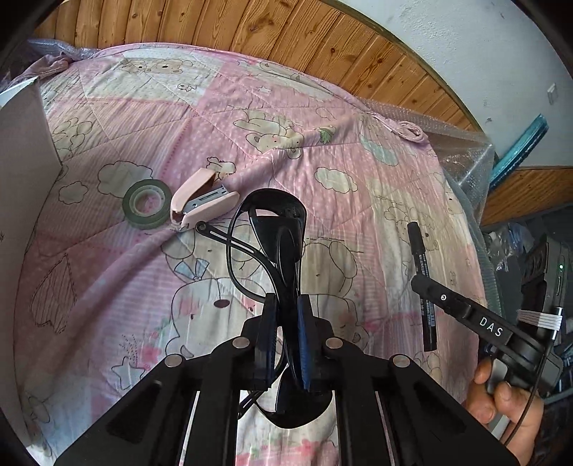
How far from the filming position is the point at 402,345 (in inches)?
8.46

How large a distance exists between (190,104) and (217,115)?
0.157 feet

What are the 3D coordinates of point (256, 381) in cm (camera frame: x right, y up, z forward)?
(-1.0, -4.8, 6.5)

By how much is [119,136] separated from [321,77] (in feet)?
1.517

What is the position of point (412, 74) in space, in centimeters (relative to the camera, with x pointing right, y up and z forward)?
(32.9, 43.7, 37.2)

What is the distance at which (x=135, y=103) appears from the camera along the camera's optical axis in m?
0.210

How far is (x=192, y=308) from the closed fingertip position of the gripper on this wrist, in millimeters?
76

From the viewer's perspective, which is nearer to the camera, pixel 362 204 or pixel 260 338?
pixel 260 338

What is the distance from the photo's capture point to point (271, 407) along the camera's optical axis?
0.447ft

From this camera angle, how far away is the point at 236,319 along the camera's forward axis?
0.163m

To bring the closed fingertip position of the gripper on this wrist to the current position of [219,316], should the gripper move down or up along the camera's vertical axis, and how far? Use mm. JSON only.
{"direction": "down", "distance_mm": 23}

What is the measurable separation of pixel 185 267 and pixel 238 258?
0.152 ft

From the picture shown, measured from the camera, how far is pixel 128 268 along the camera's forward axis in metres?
0.140

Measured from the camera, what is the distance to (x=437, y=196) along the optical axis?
446mm

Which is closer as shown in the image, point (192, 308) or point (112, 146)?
point (192, 308)

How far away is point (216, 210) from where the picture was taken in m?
0.180

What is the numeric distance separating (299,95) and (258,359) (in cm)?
45.9

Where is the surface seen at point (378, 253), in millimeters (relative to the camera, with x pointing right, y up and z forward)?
(116, -14, 260)

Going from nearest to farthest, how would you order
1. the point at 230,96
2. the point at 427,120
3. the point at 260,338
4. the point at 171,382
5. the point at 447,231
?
the point at 171,382
the point at 260,338
the point at 230,96
the point at 447,231
the point at 427,120

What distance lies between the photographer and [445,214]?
42.2 centimetres

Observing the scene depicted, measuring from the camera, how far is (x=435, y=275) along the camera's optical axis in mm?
299

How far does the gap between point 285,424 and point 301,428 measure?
69mm

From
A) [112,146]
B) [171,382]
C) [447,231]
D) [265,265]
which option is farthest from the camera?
[447,231]

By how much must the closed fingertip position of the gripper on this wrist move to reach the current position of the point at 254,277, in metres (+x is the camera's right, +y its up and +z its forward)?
(-0.027, 0.005, 0.054)

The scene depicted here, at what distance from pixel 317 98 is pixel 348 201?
0.941ft

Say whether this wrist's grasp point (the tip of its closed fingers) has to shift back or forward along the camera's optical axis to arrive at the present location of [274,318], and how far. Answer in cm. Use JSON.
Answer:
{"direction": "back", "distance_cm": 3.3}
